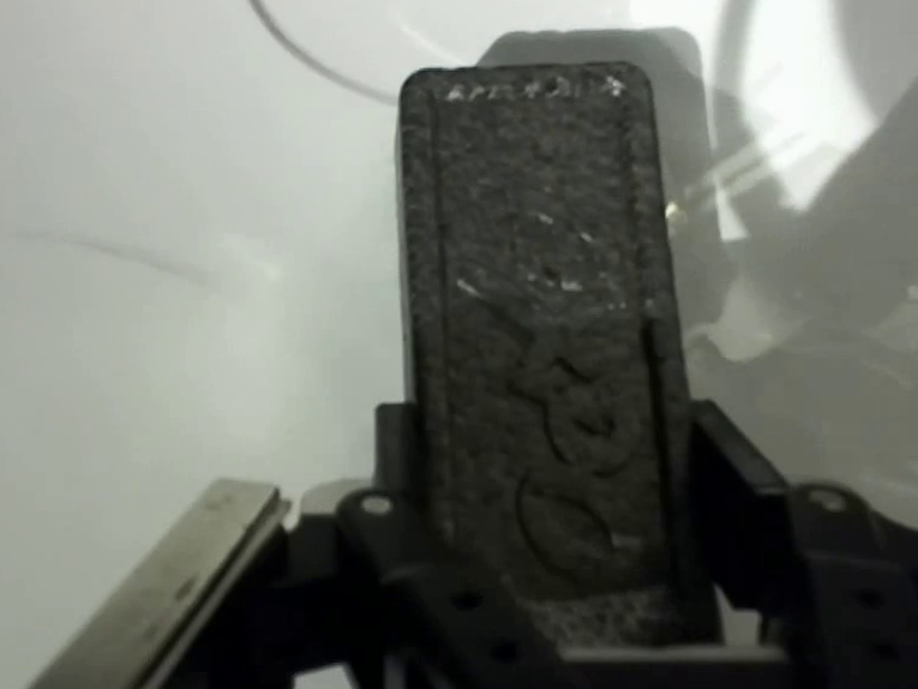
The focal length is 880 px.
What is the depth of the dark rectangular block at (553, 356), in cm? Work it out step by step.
Actual size ~ 5.0 cm
Edges: (408, 375), (681, 340)
Size in the image = sqrt((681 - 408)**2 + (375 - 340)**2) = 275 px
Depth = focal length * actual size / size in the image = 880 * 5.0 / 275 = 16.0 cm
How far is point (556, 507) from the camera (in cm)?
15.3
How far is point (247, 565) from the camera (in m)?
0.108
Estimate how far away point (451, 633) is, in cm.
9.0
